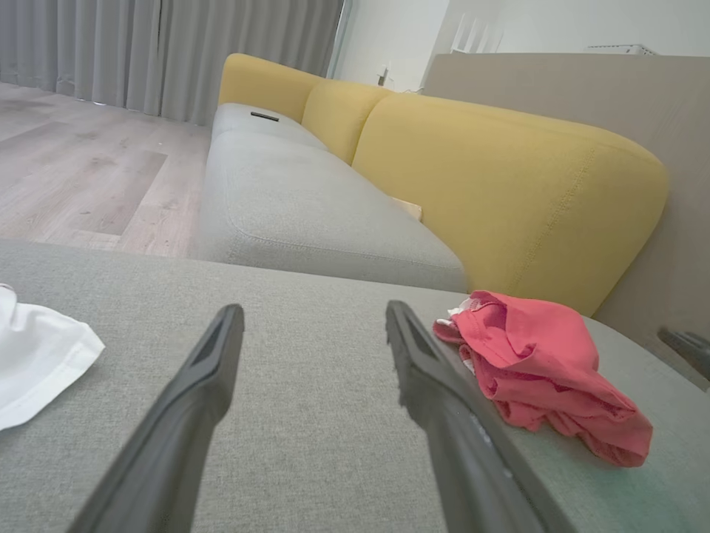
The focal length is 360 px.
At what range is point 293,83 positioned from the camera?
2.66 meters

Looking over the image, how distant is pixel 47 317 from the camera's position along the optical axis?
8.37 inches

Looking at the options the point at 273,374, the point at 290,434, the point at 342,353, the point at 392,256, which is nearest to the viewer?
the point at 290,434

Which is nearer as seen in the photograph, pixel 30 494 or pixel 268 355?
pixel 30 494

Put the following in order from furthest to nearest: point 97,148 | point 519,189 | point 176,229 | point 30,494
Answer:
point 97,148 > point 176,229 > point 519,189 > point 30,494

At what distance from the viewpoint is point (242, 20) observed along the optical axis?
311.1 cm

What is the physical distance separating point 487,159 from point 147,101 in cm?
334.5

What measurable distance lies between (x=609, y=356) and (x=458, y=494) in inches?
22.84

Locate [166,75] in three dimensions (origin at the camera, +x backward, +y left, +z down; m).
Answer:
(-3.098, 1.683, -1.718)

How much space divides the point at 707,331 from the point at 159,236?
4.832 ft

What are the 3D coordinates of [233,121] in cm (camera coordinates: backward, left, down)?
(-168.1, 57.7, -68.8)

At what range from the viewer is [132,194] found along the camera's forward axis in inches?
56.64

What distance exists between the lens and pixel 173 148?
7.567ft

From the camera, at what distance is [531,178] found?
2.612 ft

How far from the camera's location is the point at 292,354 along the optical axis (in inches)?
11.86

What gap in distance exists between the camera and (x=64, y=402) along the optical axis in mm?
195

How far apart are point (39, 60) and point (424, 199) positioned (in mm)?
3587

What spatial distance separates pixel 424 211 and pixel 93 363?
1.00 meters

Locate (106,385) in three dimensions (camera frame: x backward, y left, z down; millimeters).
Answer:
(-215, 163, 78)

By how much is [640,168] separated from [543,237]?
8.78 inches

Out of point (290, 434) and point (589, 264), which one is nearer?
point (290, 434)

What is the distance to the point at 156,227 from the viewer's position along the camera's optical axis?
4.084ft

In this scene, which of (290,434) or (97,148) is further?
(97,148)
